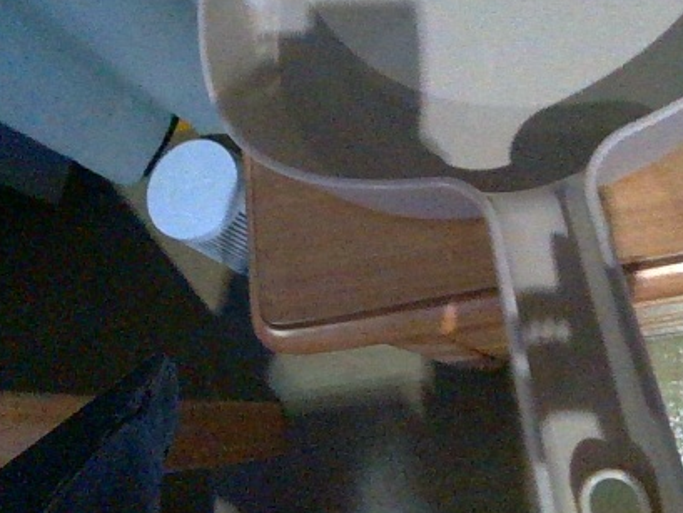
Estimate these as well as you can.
Query: Of pixel x=430, y=493 and the dustpan at x=516, y=4, which has the smaller depth?
Result: the dustpan at x=516, y=4
Query: Guess how far pixel x=581, y=198 is from the lens.
Result: The depth is 17.8 centimetres.
Query: Based on this photo, what's the distance between pixel x=161, y=448 and the dustpan at x=516, y=4?
Result: Somewhere around 23.8 centimetres.
Query: Please identify which of pixel x=268, y=296 and pixel x=196, y=238 is nearest the camera.
Result: Pixel x=268, y=296 is the nearer one.
Query: Need depth of pixel x=329, y=333 from the camera.
Result: I'd estimate 27.2 centimetres.
Query: Looking at this photo, what's the depth of pixel x=161, y=448?
Result: The camera is 10.0 centimetres from pixel x=161, y=448.
Query: Is the separation between pixel x=435, y=97 and the camera under 40 centimetres?
Result: yes
